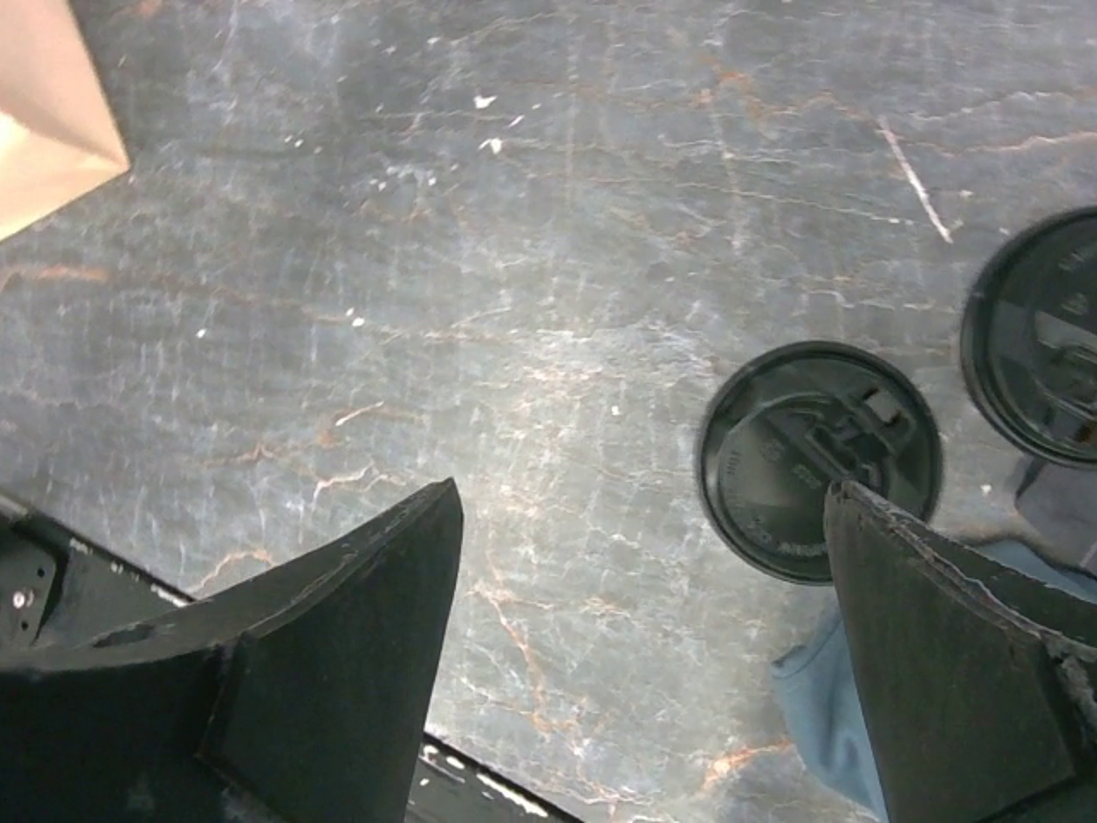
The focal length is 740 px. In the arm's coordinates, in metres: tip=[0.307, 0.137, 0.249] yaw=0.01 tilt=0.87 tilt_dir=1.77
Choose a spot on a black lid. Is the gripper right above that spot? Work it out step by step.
Black lid: pixel (816, 420)
Where the gripper would land: (717, 448)
Error right in the picture ≈ 0.035 m
Error up in the picture ≈ 0.011 m
Picture right, in the arm's axes = (cos(yaw), sin(yaw)) = (cos(0.01), sin(0.01)) = (1.000, 0.010)
Picture up, in the arm's axes = (-sin(yaw), cos(yaw)) = (-0.010, 1.000)
Move = error right × picture right + error up × picture up = 0.035 × (1.000, 0.010) + 0.011 × (-0.010, 1.000) = (0.035, 0.011) m
Target = tip + move = (0.307, 0.137) + (0.035, 0.011) = (0.342, 0.148) m
Length of the move = √(0.035² + 0.011²) = 0.037 m
Lined up (within 0.02 m)? 0.037 ≥ 0.02, so no
